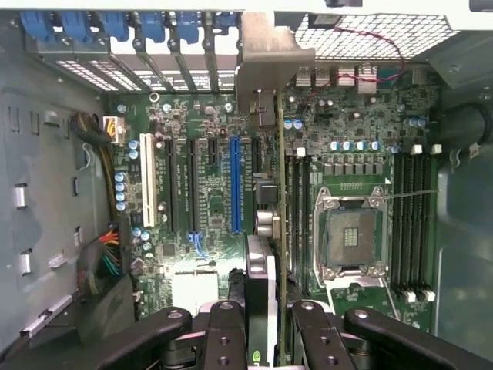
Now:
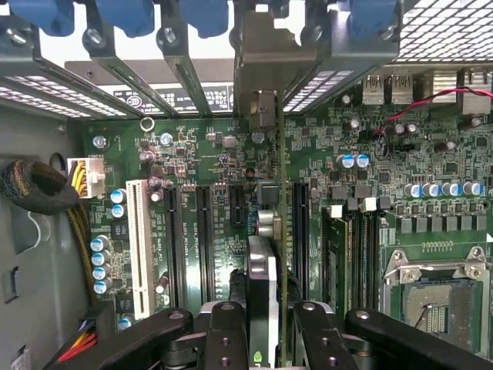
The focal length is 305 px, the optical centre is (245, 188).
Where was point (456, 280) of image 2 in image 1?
[363, 209]
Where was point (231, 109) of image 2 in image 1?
[210, 88]
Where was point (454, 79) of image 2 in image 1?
[352, 70]
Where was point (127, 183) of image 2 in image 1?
[140, 135]
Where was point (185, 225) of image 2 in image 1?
[178, 166]
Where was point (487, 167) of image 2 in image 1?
[385, 132]
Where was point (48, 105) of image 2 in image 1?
[96, 80]
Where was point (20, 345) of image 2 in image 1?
[78, 224]
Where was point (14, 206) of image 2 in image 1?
[76, 138]
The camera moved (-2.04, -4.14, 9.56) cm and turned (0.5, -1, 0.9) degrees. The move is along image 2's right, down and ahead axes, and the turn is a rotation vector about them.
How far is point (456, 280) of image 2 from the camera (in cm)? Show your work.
Match in image 1: (363, 209)
Lens distortion: small
Corrected for the turn = (363, 209) rotated by (-0.5, 1, -0.9) degrees = (370, 210)
Disparity in x = 370 - 456 = -86 px
Pixels from centre = 370 - 245 = 125 px
Depth = (focal length · move right - pixels from centre · move ahead) / disparity = (305 · (-2.04) - 125 · 9.56) / (-86) = (-622.2 - 1195) / (-86) = -1817.2 / (-86) = 21.1 cm
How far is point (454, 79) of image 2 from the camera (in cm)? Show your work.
Match in image 1: (352, 70)
Lens distortion: small
Corrected for the turn = (352, 70) rotated by (-0.5, 1, -0.9) degrees = (356, 71)
Disparity in x = 356 - 454 = -98 px
Pixels from centre = 356 - 245 = 111 px
Depth = (focal length · move right - pixels from centre · move ahead) / disparity = (305 · (-2.04) - 111 · 9.56) / (-98) = (-622.2 - 1061.16) / (-98) = -1683.36 / (-98) = 17.2 cm
